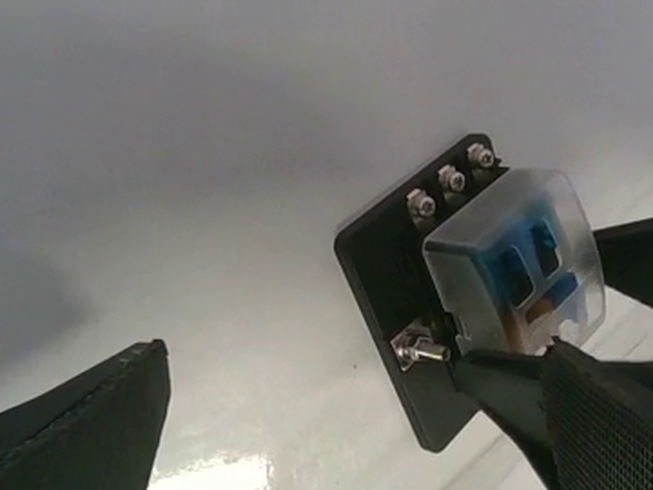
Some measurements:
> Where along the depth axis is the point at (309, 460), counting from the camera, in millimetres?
204
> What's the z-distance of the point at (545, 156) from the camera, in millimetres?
257
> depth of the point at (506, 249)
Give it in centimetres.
20.4
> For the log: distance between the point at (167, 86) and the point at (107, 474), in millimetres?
89
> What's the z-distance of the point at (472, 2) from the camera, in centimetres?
22.5
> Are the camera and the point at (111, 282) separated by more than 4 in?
yep
